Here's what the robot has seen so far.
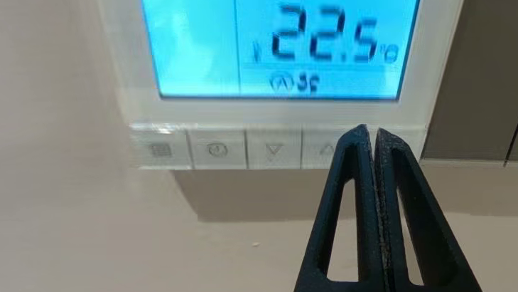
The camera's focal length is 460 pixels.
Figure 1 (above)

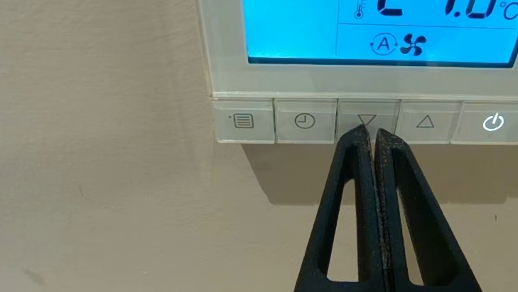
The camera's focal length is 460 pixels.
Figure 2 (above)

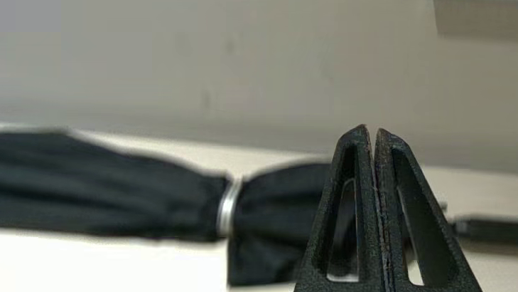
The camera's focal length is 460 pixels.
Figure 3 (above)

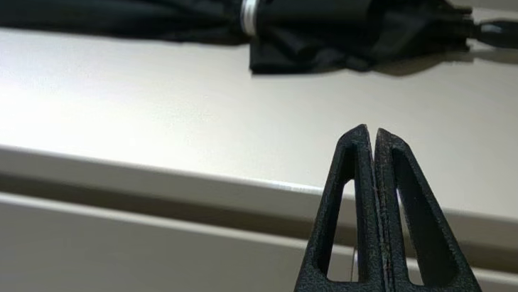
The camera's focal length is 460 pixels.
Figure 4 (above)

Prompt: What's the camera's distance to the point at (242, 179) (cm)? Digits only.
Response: 26.8

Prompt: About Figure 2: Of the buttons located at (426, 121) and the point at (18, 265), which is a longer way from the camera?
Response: point at (18, 265)

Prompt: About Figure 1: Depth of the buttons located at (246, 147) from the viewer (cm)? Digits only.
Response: 13.8

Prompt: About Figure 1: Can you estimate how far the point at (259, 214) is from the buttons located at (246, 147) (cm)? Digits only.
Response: 5.3

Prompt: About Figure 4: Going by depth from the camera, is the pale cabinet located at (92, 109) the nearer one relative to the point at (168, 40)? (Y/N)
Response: Y

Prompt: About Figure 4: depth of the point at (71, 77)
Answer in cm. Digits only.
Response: 36.9

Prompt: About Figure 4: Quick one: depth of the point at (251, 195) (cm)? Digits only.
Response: 27.0

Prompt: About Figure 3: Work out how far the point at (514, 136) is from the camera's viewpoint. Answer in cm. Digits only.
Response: 42.7

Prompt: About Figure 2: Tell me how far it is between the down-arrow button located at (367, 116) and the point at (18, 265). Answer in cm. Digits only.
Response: 16.2

